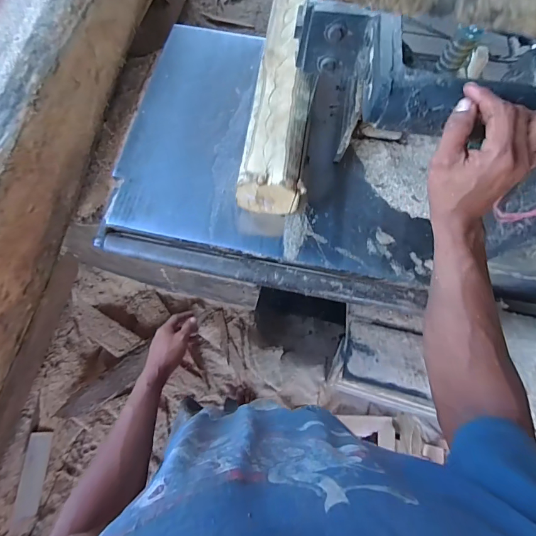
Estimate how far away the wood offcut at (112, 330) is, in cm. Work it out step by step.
Endpoints: (75, 308), (136, 348)
Actual size ~ 27.9 cm
Size in the image = sqrt((136 - 75)**2 + (348 - 308)**2) = 73 px
Focal length ~ 350 px
Distance = focal length * actual size / size in the image = 350 * 27.9 / 73 = 133.8 cm
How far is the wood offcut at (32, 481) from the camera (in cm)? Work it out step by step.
Endpoints: (42, 431), (23, 520)
Actual size ~ 31.1 cm
Size in the image = sqrt((42 - 23)**2 + (520 - 431)**2) = 91 px
Distance = focal length * actual size / size in the image = 350 * 31.1 / 91 = 119.6 cm
